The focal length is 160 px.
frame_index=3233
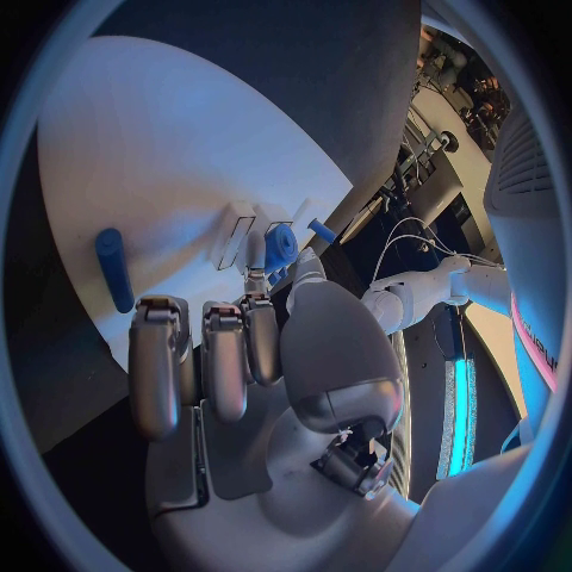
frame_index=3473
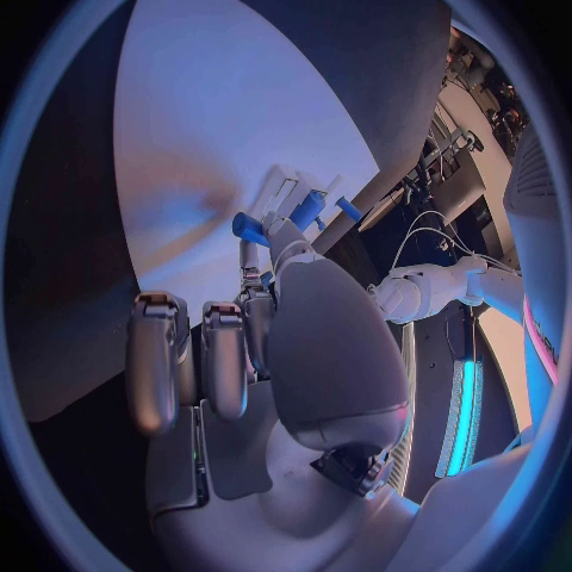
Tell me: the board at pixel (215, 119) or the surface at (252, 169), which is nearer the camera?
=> board at pixel (215, 119)
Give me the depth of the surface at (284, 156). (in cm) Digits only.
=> 11.1
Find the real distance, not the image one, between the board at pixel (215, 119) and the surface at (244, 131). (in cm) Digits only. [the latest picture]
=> 2.1
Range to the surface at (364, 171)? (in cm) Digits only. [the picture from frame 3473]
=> 22.2
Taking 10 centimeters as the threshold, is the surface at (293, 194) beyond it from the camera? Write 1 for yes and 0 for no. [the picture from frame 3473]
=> 1
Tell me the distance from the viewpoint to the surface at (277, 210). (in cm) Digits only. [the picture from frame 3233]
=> 15.0
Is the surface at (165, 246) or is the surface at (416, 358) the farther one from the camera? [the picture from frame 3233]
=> surface at (416, 358)
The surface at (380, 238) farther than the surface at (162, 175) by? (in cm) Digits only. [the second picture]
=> 228.4
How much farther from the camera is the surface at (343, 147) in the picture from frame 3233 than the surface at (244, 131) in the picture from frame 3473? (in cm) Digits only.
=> 7.9
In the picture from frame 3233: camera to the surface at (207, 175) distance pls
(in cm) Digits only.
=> 7.9
